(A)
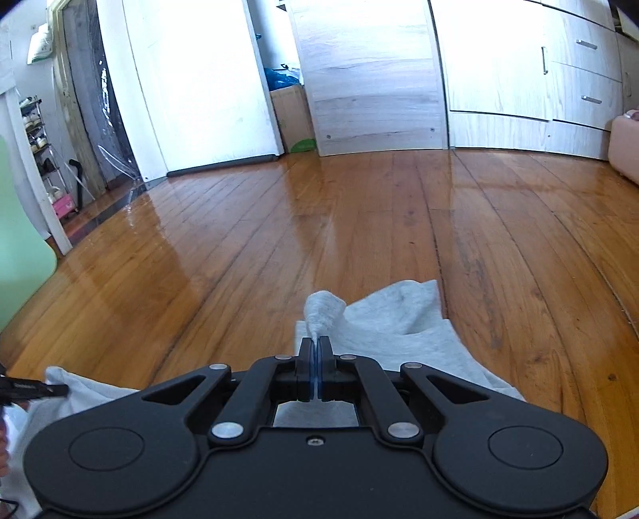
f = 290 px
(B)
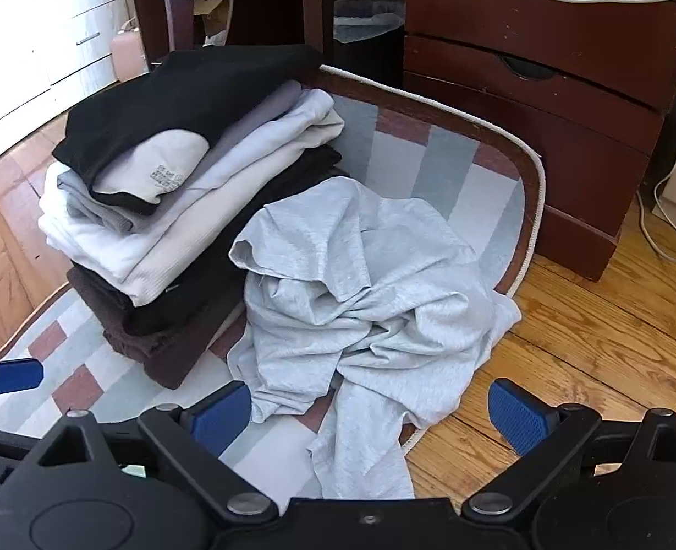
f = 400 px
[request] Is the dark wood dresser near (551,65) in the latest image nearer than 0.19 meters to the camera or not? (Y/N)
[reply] N
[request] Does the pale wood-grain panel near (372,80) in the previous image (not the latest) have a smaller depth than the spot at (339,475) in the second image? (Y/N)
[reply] N
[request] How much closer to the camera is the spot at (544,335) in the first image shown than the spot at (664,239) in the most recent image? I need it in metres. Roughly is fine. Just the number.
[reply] 0.32
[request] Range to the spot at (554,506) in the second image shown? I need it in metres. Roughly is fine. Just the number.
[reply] 0.05
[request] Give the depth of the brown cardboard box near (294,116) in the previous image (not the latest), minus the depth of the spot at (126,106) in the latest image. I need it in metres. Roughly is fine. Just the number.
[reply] 0.59
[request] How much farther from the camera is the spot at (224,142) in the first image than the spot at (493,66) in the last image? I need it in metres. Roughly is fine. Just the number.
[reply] 0.65
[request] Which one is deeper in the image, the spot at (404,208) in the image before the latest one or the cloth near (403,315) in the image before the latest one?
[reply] spot at (404,208) in the image before the latest one
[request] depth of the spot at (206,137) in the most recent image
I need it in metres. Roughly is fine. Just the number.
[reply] 0.37
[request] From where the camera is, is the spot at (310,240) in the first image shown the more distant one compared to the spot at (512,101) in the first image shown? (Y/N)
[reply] N
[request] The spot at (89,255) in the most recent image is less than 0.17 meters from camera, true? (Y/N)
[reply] N
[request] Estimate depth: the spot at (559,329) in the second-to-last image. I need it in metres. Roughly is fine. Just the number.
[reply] 0.24
